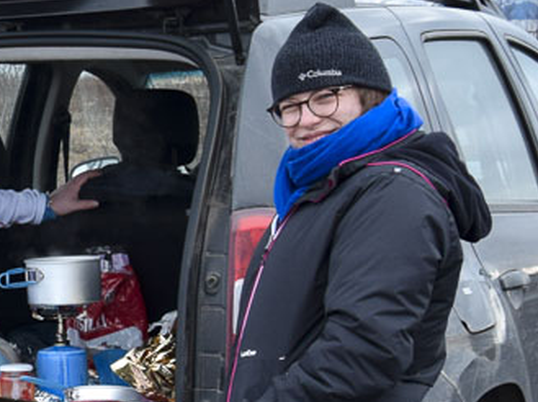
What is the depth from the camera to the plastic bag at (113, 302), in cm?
427.7
